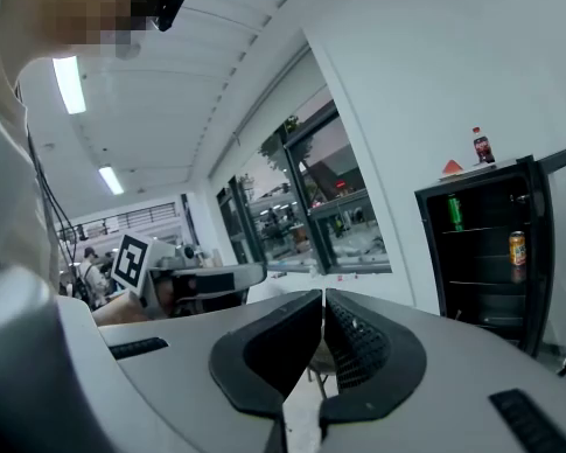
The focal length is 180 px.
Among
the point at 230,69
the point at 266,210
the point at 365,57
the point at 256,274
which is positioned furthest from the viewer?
the point at 266,210

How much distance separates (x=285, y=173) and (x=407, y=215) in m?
1.398

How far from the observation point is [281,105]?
5.332 ft

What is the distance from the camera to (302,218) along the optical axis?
185.5 cm

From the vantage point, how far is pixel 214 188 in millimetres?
3740

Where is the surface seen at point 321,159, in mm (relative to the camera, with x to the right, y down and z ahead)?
(345, -624, 1533)

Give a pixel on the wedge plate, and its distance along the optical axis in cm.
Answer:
[452, 167], 47.8 cm

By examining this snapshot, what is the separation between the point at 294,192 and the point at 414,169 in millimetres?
1247

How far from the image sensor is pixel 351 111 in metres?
0.881

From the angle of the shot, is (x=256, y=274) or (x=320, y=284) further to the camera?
(x=320, y=284)

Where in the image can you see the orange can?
[517,249]

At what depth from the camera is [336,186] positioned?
1500 mm

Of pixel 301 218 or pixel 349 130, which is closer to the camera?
pixel 349 130

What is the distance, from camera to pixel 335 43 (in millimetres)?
784

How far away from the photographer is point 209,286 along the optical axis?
0.188 meters

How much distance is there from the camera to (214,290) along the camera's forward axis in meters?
0.190

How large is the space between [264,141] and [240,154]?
0.649 metres

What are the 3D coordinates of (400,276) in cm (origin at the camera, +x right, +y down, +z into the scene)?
(70.7, 32.8, 92.3)

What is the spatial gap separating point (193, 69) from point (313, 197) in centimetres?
194.9

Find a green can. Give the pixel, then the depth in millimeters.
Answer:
(455, 214), 454 millimeters

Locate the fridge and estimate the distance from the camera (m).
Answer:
[484, 258], 0.441 m
